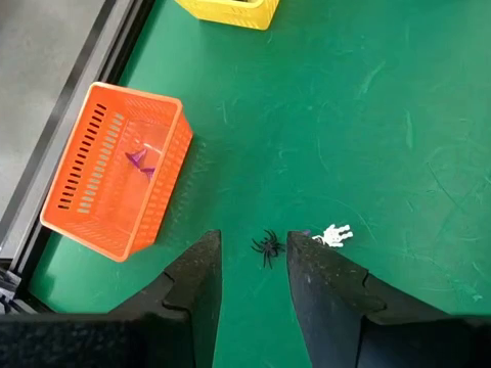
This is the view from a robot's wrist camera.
(1) width of the orange basket at (116, 168) in cm? Round it.
Solution: The true width of the orange basket at (116, 168) is 11cm.
(2) What is the depth value of the black spider at (268, 245) in cm? Round it.
Solution: The image puts the black spider at (268, 245) at a depth of 30cm.
(3) which is deeper the orange basket at (116, 168) or the white trinket at (336, 237)
Solution: Between the orange basket at (116, 168) and the white trinket at (336, 237), the one lying at greater depth is the orange basket.
